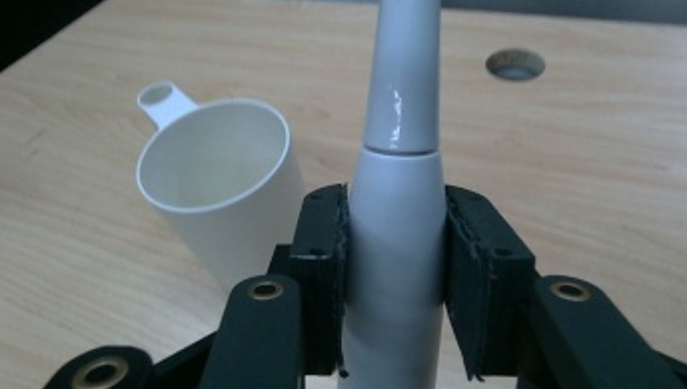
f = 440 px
What's the range from the camera to the spot at pixel (626,286) in centimeters?
Answer: about 23.1 cm
I'm trying to figure out how much farther back the spot at pixel (58,164) is than the spot at pixel (152,266). Any idea in centimeters?
Answer: about 8.7 cm
So how far away from us is the spot at pixel (520,196) in this picture in centimeters?
Answer: about 28.0 cm
Tell me how far into the scene the spot at pixel (240,44) sits, measured from the camera. Give it in centimeters.
Answer: about 46.4 cm
Estimate the distance between the camera and the spot at pixel (658,80). Give it in centimeters.
Answer: about 33.1 cm
